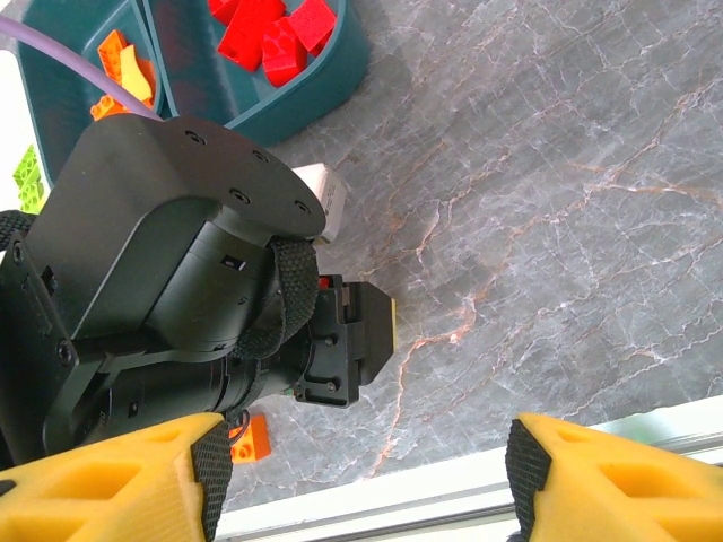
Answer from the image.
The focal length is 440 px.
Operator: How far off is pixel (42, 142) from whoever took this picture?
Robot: ~42.4 cm
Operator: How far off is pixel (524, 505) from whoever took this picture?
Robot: ~8.5 cm
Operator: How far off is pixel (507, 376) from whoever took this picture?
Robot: ~28.3 cm
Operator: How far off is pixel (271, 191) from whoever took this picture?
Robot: ~13.3 cm
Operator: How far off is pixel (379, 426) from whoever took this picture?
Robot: ~31.8 cm
